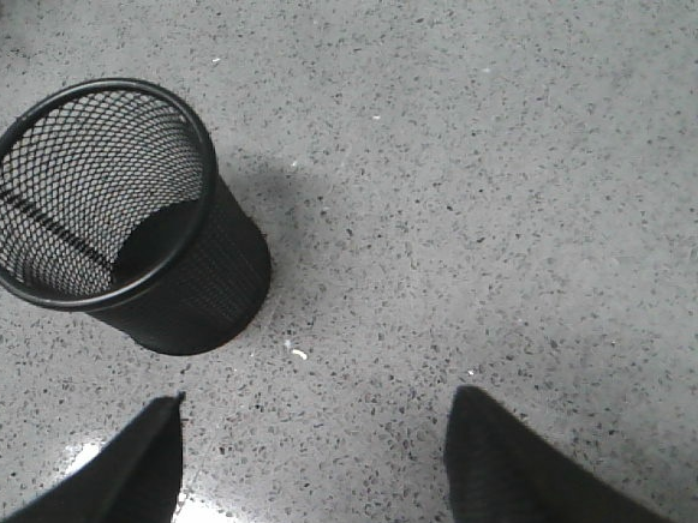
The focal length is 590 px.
[request] How far must the jaws travel forward to reach the level of the bucket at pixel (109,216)?
(A) 115 mm
(B) 175 mm
(C) 75 mm
[reply] (B)
[request] Give the lateral move that would center the gripper on the bucket.
(A) 97 mm to the left
(B) 97 mm to the right
[reply] (A)
